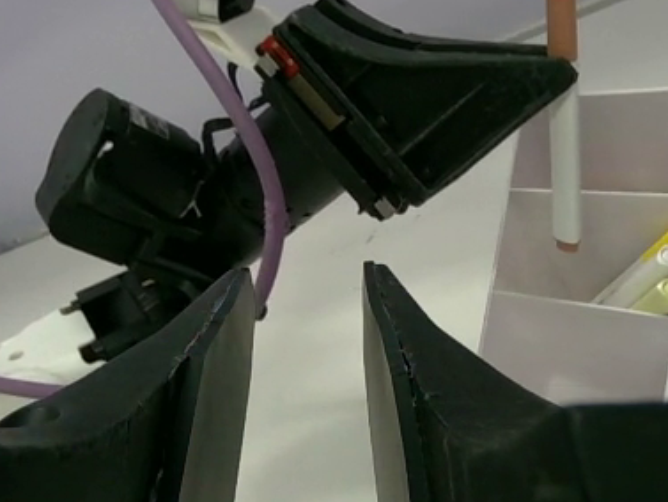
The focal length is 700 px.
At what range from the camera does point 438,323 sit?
488 mm

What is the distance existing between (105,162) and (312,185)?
3.53 inches

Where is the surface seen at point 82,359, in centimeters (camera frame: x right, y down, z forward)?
(-11.8, 5.0, 33.3)

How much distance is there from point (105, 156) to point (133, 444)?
24.6cm

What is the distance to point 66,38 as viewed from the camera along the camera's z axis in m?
0.754

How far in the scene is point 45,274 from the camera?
86.3cm

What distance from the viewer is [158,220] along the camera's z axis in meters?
0.310

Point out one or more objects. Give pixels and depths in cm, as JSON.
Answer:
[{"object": "white pen", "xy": [566, 142], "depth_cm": 28.9}, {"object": "container", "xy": [608, 346], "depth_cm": 34.1}]

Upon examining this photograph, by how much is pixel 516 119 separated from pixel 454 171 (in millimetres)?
34

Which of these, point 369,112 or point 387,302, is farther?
point 369,112

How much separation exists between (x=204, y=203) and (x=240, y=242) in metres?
0.025

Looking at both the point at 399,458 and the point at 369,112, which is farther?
the point at 369,112

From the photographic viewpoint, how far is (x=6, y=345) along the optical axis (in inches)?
13.79

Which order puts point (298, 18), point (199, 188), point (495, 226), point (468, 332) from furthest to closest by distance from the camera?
point (495, 226), point (468, 332), point (199, 188), point (298, 18)

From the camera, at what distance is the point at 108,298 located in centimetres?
35.6

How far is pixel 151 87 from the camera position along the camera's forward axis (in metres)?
0.793

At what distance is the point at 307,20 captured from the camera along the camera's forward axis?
0.915 ft

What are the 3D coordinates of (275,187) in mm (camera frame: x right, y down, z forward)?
(-25, -27, 294)
